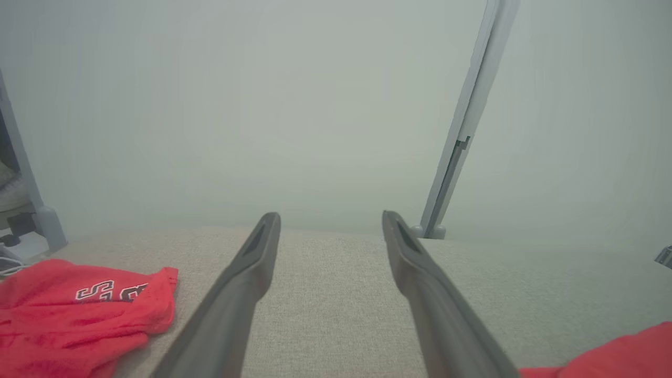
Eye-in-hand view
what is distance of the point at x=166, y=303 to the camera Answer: 0.216m
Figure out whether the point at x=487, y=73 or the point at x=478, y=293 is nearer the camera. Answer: The point at x=478, y=293
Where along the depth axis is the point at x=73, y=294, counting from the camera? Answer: 0.186m
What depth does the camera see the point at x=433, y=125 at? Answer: 0.616m
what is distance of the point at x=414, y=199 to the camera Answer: 0.701m
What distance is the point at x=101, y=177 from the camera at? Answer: 0.568m
